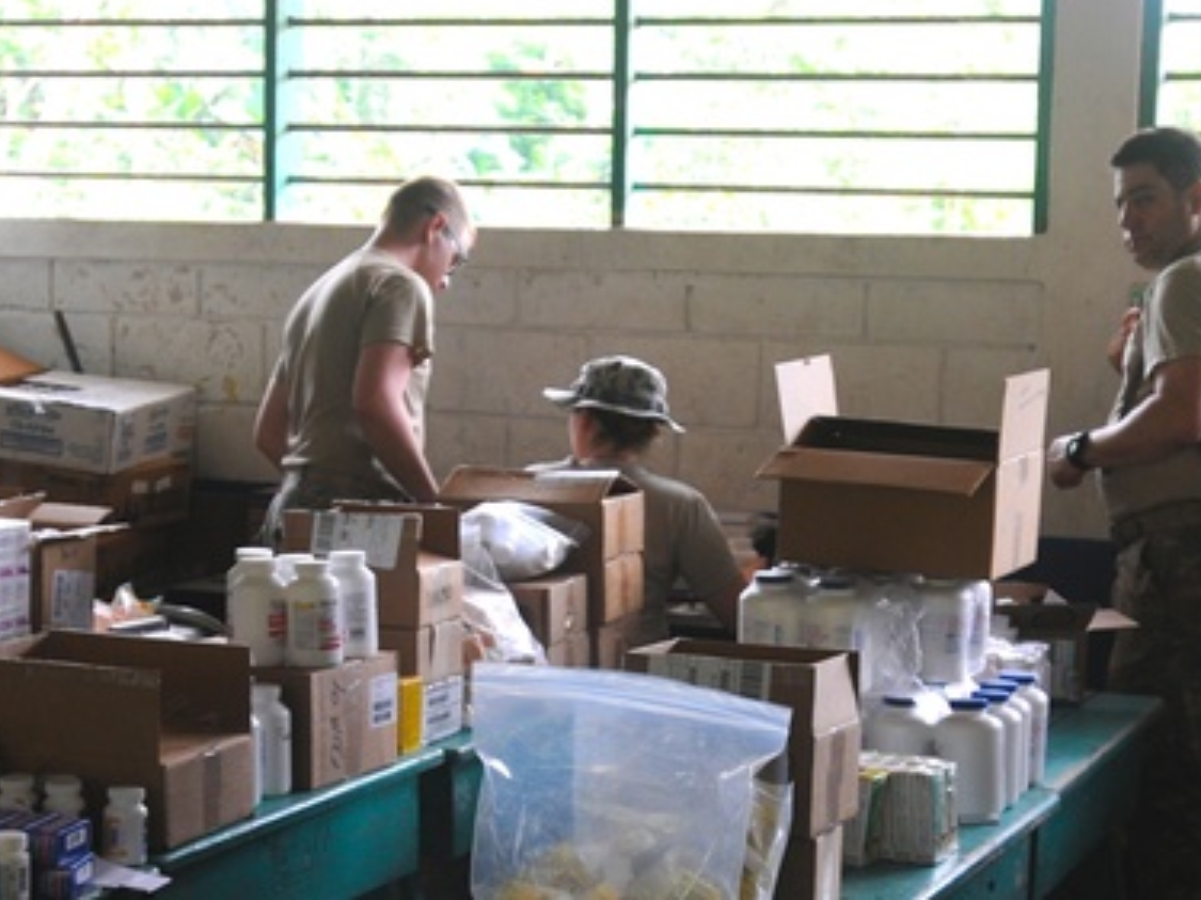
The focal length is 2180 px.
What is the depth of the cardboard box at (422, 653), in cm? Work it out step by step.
Edge pixels: (380, 646), (464, 646)
Real span ≈ 14.0 cm
Span in the image = 464 - 380 = 84 px
Depth = focal length · real span / span in the image = 2180 · 14.0 / 84 = 363.3 cm
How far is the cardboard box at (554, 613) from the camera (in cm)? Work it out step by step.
Edge pixels: (510, 588), (587, 588)
Real span ≈ 14.2 cm
Span in the image = 587 - 510 = 77 px
Depth = focal length · real span / span in the image = 2180 · 14.2 / 77 = 402.0 cm
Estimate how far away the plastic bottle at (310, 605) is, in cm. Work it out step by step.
Edge pixels: (312, 557), (313, 668)
Real span ≈ 17.0 cm
Span in the image = √((313 - 312)² + (668 - 557)²) = 111 px
Depth = focal length · real span / span in the image = 2180 · 17.0 / 111 = 333.9 cm
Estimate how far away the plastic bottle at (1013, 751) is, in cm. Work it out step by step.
Edge pixels: (984, 682), (1016, 802)
Real span ≈ 19.9 cm
Span in the image = √((1016 - 984)² + (802 - 682)²) = 124 px
Depth = focal length · real span / span in the image = 2180 · 19.9 / 124 = 349.9 cm
